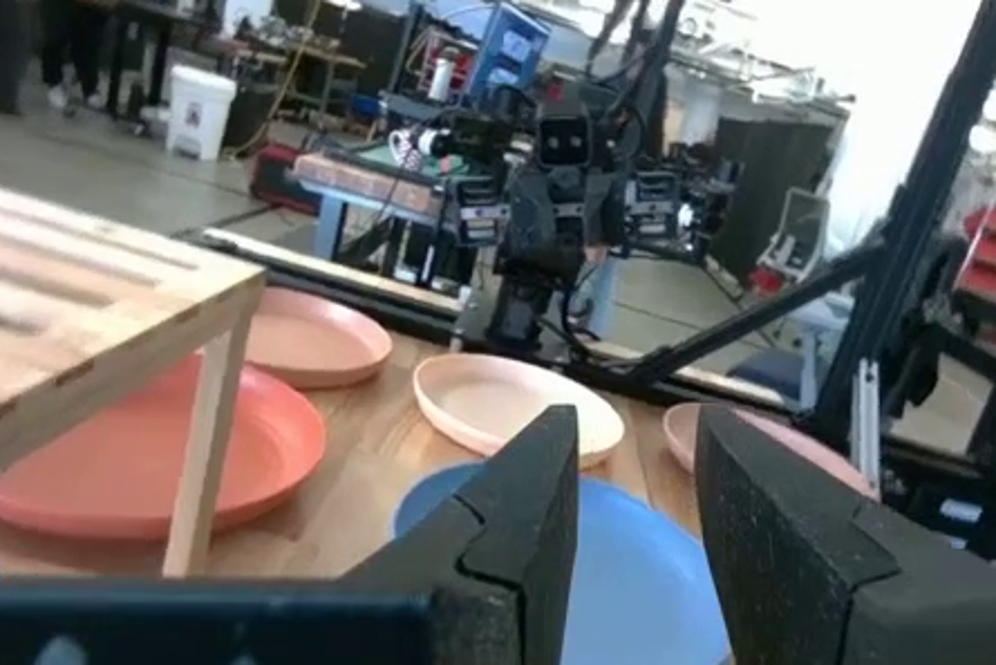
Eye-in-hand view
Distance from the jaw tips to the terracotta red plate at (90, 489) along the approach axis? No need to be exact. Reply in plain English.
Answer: The forward distance from the fingertips along the approach axis to the terracotta red plate at (90, 489) is 23 cm.
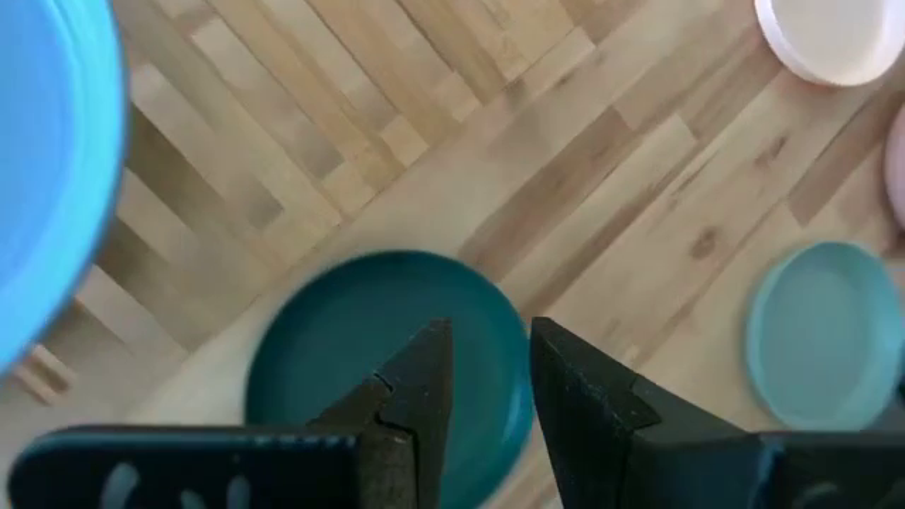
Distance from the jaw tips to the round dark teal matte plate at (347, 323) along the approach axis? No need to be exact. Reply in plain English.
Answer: The forward distance from the fingertips along the approach axis to the round dark teal matte plate at (347, 323) is 19 cm.
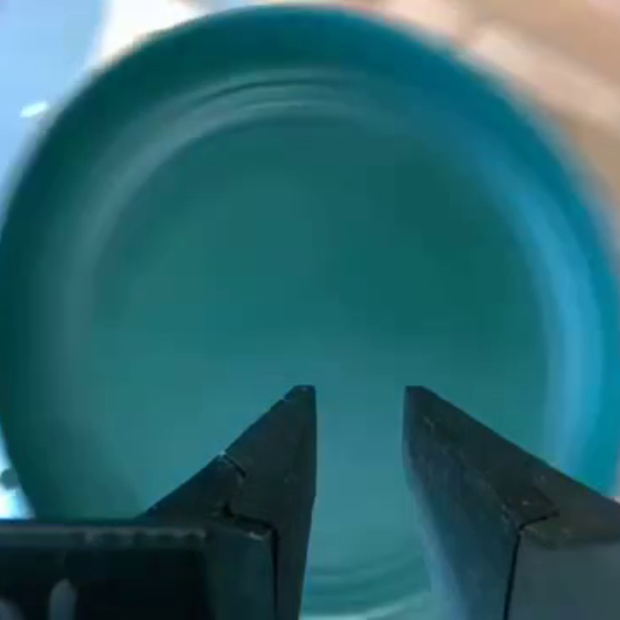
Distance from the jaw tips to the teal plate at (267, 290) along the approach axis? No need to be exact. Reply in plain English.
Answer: The forward distance from the fingertips along the approach axis to the teal plate at (267, 290) is 9 cm.
